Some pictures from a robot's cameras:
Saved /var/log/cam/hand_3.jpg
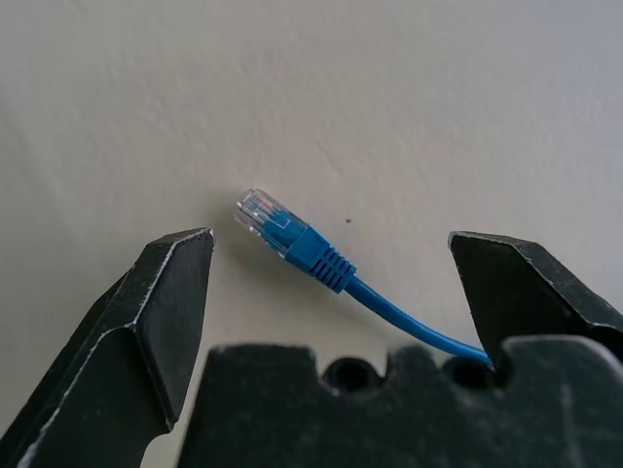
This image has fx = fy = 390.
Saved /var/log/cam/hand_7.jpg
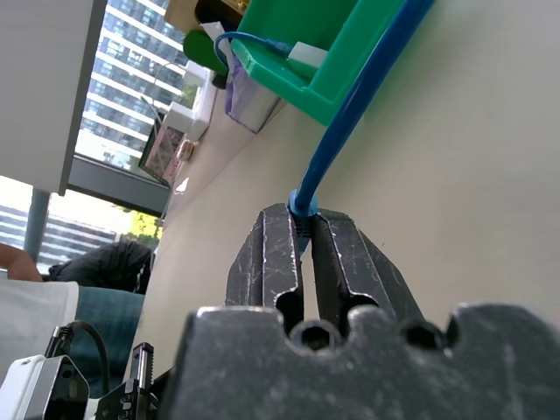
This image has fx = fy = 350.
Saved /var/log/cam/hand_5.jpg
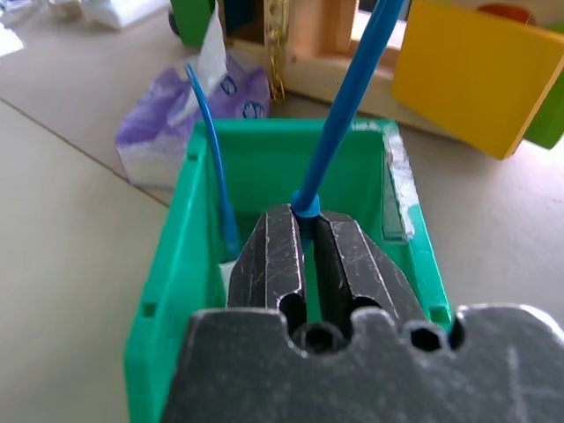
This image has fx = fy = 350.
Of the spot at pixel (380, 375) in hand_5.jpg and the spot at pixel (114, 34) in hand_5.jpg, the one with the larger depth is the spot at pixel (114, 34) in hand_5.jpg.
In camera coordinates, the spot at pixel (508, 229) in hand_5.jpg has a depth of 253 mm.
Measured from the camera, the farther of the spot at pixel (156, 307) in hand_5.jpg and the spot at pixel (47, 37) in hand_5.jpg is the spot at pixel (47, 37) in hand_5.jpg.
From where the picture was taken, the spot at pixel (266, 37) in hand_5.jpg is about 283 mm away.
